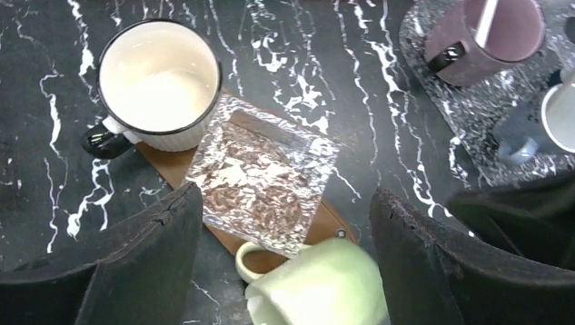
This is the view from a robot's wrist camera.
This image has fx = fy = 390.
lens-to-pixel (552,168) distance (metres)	0.460
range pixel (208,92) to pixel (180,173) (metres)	0.110
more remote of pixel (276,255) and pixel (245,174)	pixel (276,255)
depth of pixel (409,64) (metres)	0.449
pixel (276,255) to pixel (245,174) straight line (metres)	0.108
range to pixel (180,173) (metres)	0.366
